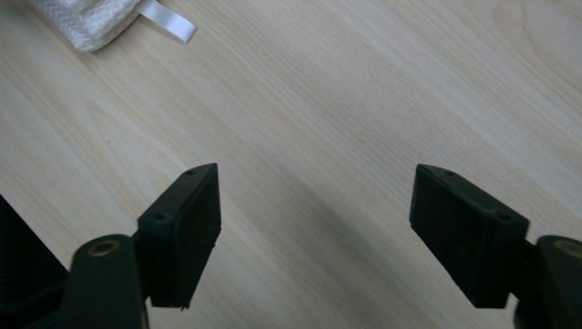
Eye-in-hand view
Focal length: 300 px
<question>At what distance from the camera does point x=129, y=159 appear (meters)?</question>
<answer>0.156</answer>
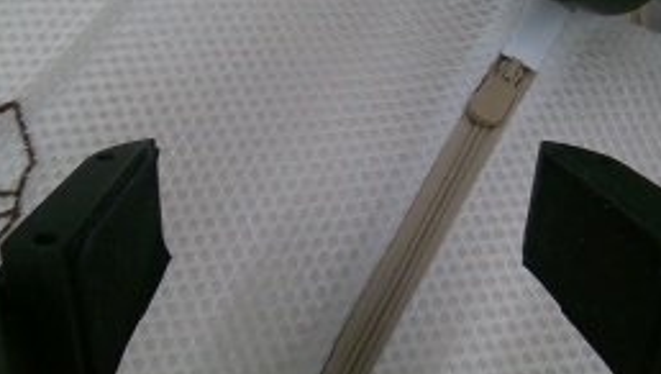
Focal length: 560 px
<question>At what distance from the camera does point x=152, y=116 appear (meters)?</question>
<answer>0.160</answer>
